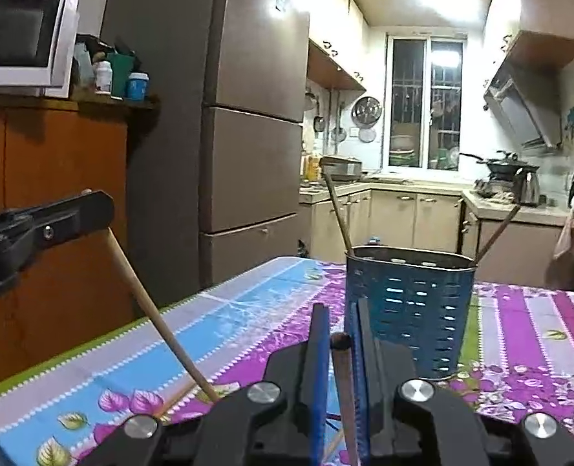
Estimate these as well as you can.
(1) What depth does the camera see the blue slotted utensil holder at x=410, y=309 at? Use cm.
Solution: From the viewpoint of this photo, the blue slotted utensil holder at x=410, y=309 is 42.4 centimeters away.
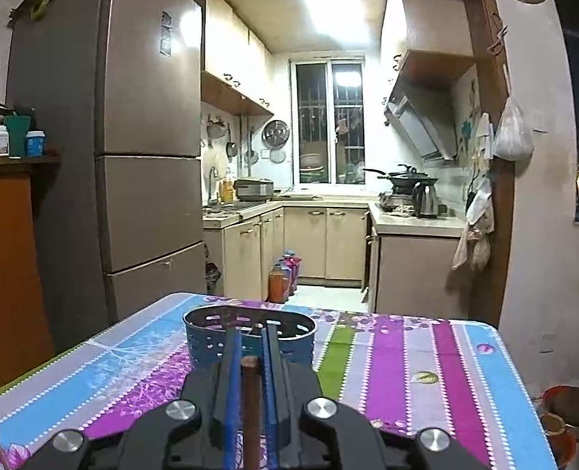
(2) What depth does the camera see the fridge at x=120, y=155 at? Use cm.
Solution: From the viewpoint of this photo, the fridge at x=120, y=155 is 98.4 centimeters away.
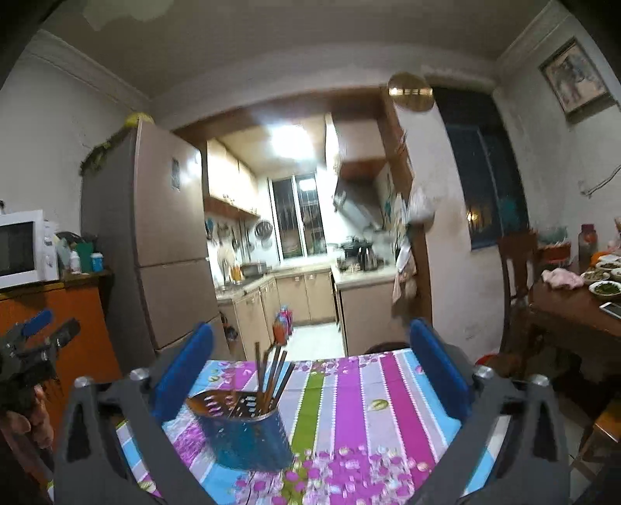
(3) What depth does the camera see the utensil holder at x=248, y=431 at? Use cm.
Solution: From the viewpoint of this photo, the utensil holder at x=248, y=431 is 26.6 centimeters away.
